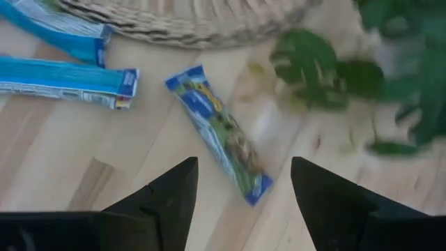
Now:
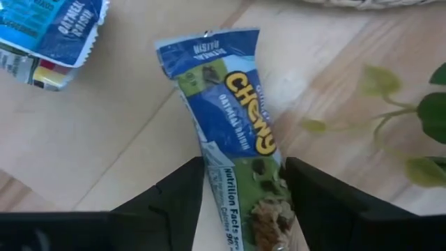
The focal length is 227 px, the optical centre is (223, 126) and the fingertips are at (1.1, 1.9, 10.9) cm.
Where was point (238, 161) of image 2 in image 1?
[210, 120]
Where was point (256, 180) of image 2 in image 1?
[223, 126]
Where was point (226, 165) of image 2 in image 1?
[207, 126]
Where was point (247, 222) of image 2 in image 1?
[226, 149]
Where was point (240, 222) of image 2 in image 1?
[223, 149]
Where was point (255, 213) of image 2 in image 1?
[228, 142]
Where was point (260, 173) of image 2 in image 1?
[222, 121]
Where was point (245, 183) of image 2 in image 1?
[219, 130]
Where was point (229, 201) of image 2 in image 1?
[214, 143]
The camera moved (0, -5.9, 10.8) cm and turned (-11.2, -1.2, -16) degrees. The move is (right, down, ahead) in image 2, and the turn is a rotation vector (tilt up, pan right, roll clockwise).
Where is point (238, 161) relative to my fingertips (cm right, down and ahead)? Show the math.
Match in image 1: (210, 120)
Lens distortion: small
Without the rotation = (210, 120) rotated by (11.2, 1.2, 16) degrees = (223, 73)
Disparity in y = 73 - 161 = -88 px
Pixels from centre = 73 - 126 = -53 px
Depth = (focal length · move down - pixels from centre · move ahead) / disparity = (227 · (-5.9) - (-53) · 10.8) / (-88) = (-1339.3 - (-572.4)) / (-88) = -766.9 / (-88) = 8.7 cm
Right of the camera = (x - centre x) · depth / focal length = (238 - 223) · 8.7 / 227 = 0.6 cm
Down from the camera = (y - centre y) · depth / focal length = (161 - 126) · 8.7 / 227 = 1.3 cm
Offset = (right, down, depth) - fingertips = (0.6, 1.3, 8.7) - (1.1, 1.9, 10.9) = (-0.5, -0.6, -2.2) cm
Between the fingers? maybe
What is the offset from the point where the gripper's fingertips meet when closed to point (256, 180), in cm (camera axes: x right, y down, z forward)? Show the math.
Match in image 1: (223, 126)
Lens distortion: small
Without the rotation = (223, 126) rotated by (11.2, 1.2, 16) degrees = (234, 82)
Disparity in y = 82 - 180 = -98 px
Pixels from centre = 82 - 126 = -44 px
Depth = (focal length · move down - pixels from centre · move ahead) / disparity = (227 · (-5.9) - (-44) · 10.8) / (-98) = (-1339.3 - (-475.2)) / (-98) = -864.1 / (-98) = 8.8 cm
Right of the camera = (x - centre x) · depth / focal length = (256 - 223) · 8.8 / 227 = 1.3 cm
Down from the camera = (y - centre y) · depth / focal length = (180 - 126) · 8.8 / 227 = 2.1 cm
Offset = (right, down, depth) - fingertips = (1.3, 2.1, 8.8) - (1.1, 1.9, 10.9) = (0.2, 0.2, -2.1) cm
Between the fingers? yes
